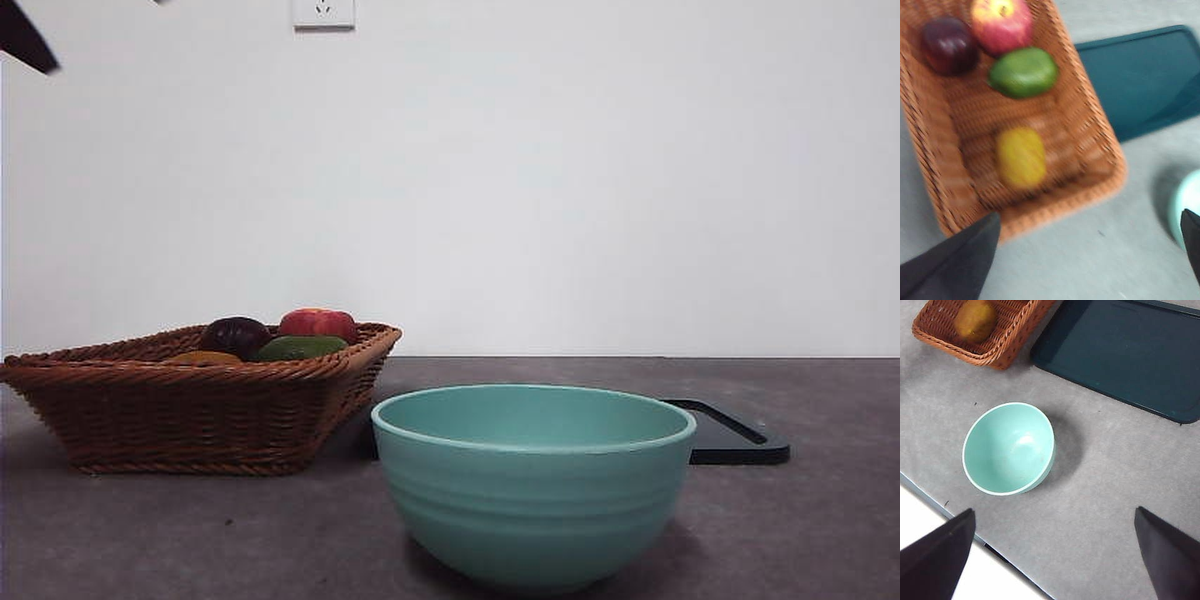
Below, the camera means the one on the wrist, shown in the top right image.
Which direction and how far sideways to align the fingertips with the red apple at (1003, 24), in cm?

10.1 centimetres left

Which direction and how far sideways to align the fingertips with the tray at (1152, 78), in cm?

9.5 centimetres right

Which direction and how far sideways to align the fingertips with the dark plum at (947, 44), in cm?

15.5 centimetres left

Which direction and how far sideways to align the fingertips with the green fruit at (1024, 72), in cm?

7.9 centimetres left

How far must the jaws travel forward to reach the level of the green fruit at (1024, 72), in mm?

233 millimetres

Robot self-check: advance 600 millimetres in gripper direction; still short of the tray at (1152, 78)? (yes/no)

no

